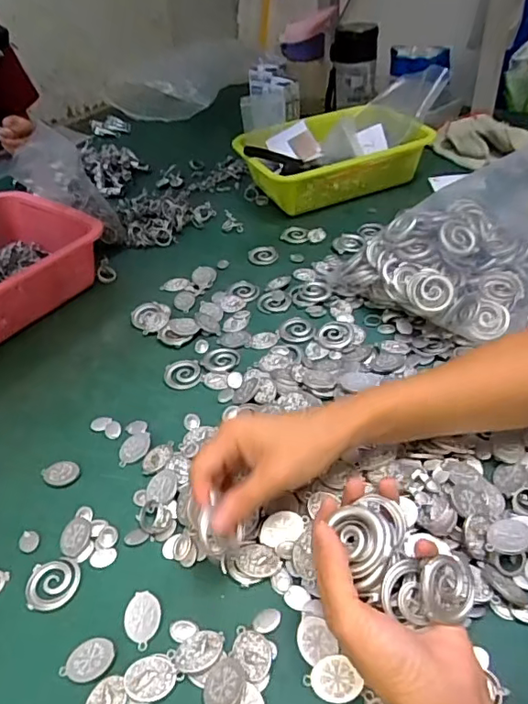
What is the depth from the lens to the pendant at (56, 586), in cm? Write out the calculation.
Edges: (25, 586), (79, 586)
True size across the line of sight ≈ 3.9 cm
Apparent size = 79 − 25 = 54 px
Focal length ≈ 530 px
Distance from the camera = focal length × true size ÷ apparent size = 530 × 3.9 ÷ 54 = 38.3 cm
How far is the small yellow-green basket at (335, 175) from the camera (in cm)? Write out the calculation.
Edges: (252, 180), (434, 133)
True size across the line of sight ≈ 28.7 cm
Apparent size = √((434 − 252)² + (180 − 133)²) = 188 px
Distance from the camera = focal length × true size ÷ apparent size = 530 × 28.7 ÷ 188 = 80.9 cm
